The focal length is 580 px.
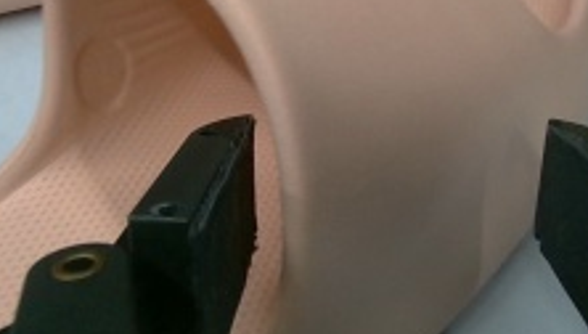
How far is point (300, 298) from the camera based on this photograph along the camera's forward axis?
84 mm

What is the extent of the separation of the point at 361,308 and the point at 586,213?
0.040 meters

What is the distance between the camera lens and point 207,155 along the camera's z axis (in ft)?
0.283

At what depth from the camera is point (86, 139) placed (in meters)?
0.142

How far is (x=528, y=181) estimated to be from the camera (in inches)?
4.27

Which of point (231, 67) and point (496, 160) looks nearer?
point (496, 160)

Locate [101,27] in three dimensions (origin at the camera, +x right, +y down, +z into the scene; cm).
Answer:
(-4.4, -3.2, 13.4)

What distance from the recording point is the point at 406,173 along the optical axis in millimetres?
98

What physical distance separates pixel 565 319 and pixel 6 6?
0.706ft

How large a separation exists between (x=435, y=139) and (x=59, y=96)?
0.086m

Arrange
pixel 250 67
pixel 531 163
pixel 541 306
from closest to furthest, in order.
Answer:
pixel 250 67 < pixel 531 163 < pixel 541 306

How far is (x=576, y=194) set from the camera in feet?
0.278

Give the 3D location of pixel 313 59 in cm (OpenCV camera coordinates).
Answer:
(0.3, -1.7, 8.7)

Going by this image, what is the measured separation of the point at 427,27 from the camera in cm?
10.3

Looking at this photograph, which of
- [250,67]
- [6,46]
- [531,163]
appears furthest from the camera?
[6,46]

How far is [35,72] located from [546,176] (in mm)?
172

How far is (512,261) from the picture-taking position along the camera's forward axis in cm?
14.0

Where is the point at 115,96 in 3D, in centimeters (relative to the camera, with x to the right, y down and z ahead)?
(-4.3, -1.7, 14.4)

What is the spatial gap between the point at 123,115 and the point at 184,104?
0.052ft

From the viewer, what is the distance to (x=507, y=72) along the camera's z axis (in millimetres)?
114

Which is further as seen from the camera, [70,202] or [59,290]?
[70,202]

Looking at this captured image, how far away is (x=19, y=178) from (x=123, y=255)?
8.2 cm

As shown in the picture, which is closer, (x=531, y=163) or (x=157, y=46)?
(x=531, y=163)
